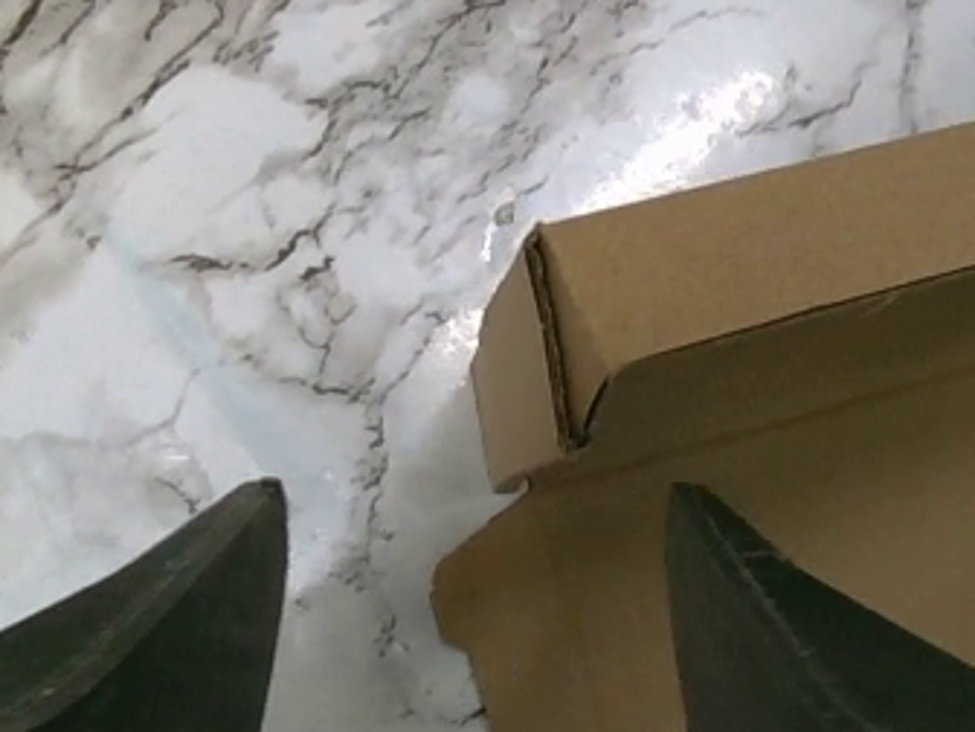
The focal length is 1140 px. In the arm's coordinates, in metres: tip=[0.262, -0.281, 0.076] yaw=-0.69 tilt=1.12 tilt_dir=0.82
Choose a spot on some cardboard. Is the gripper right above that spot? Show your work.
Cardboard: at (857, 341)
Where the gripper would land: (448, 549)
Error right in the image: about 0.079 m
Error up in the image: about 0.041 m
Image right, in the arm's axes = (cos(yaw), sin(yaw)) = (cos(-0.69), sin(-0.69)) = (0.771, -0.637)
Image up, in the arm's axes = (-sin(yaw), cos(yaw)) = (0.637, 0.771)
Move = error right * image right + error up * image up = 0.079 * (0.771, -0.637) + 0.041 * (0.637, 0.771) = (0.087, -0.019) m
Goal = tip + move = (0.262, -0.281) + (0.087, -0.019) = (0.349, -0.300) m
Length of the move = sqrt(0.087^2 + (-0.019)^2) = 0.089 m
Lined up (within 0.02 m)? 0.089 >= 0.02, so no
